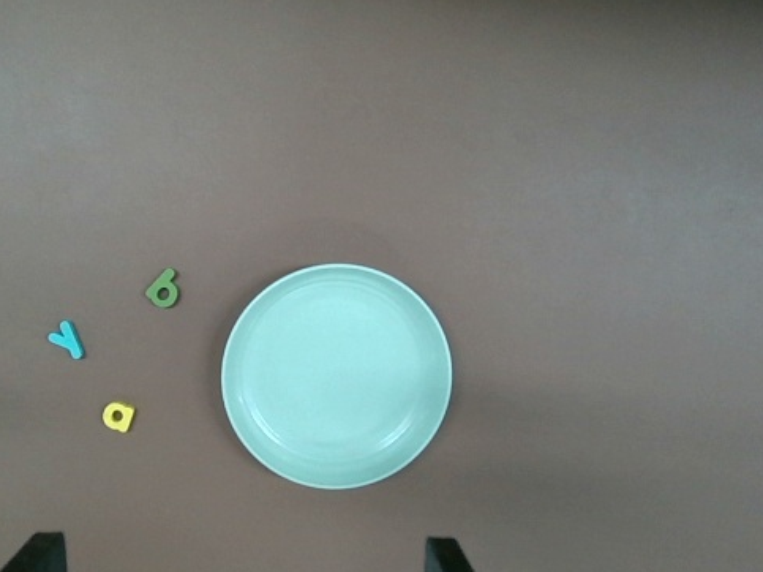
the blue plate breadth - 19.8 cm
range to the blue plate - 54.6 cm
